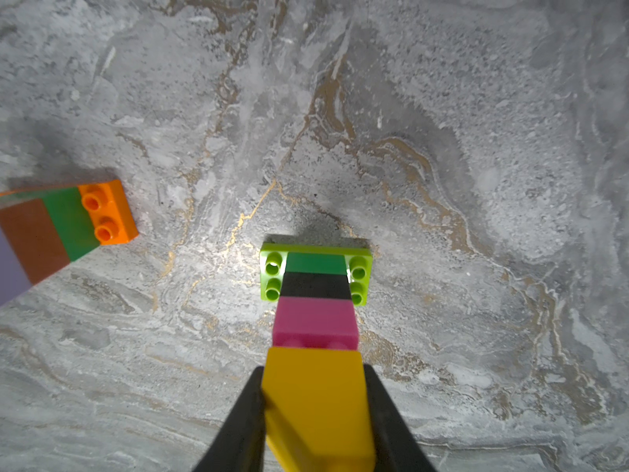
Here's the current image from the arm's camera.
Prompt: As seen in the photo, which lies farther from the camera: the yellow brick located at (314, 409) or the spot at pixel (457, 26)?
Response: The spot at pixel (457, 26)

Prompt: How far is the spot at pixel (442, 312) from the yellow brick located at (314, 409)? Measure in mm. Roughly is fine.
Response: Approx. 122 millimetres

Prompt: Which sits in front relative to the camera, the spot at pixel (442, 312) or the spot at pixel (362, 67)?
Response: The spot at pixel (362, 67)

Prompt: Which sits in front relative to the camera, the spot at pixel (529, 172) or the spot at pixel (510, 328)?
Response: The spot at pixel (529, 172)

Prompt: In this image, is the spot at pixel (54, 132) over 50 millimetres away from the camera?
Response: Yes

